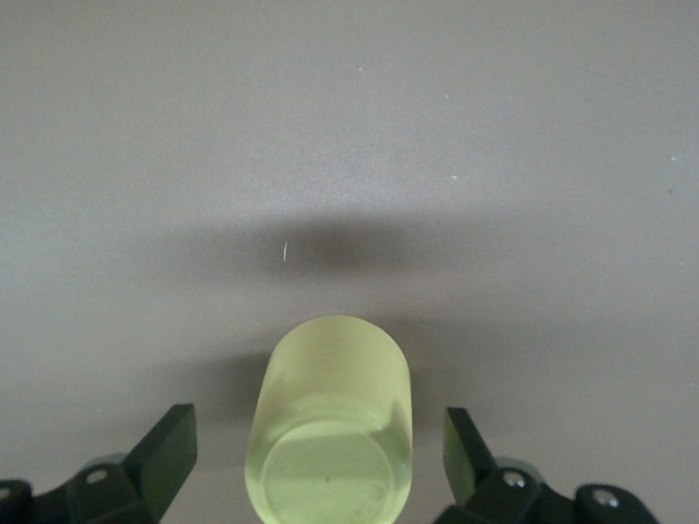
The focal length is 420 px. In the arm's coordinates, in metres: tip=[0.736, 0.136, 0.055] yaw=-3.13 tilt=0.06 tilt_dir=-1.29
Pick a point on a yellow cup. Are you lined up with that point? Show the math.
Yellow cup: at (329, 461)
Going straight down, the gripper lands at: (324, 417)
Gap right in the image ~ 0.003 m
Gap up in the image ~ -0.002 m
Image right, in the arm's axes = (cos(yaw), sin(yaw)) = (cos(-3.13), sin(-3.13)) = (-1.000, -0.012)
Image up, in the arm's axes = (-sin(yaw), cos(yaw)) = (0.012, -1.000)
Move = gap right * image right + gap up * image up = 0.003 * (-1.000, -0.012) + (-0.002) * (0.012, -1.000) = (-0.003, 0.002) m
New position = tip + move = (0.736, 0.136) + (-0.003, 0.002) = (0.733, 0.138) m
Distance to move = sqrt((-0.003)**2 + 0.002**2) = 0.004 m
Lined up (within 0.02 m)? 0.004 < 0.02, so yes
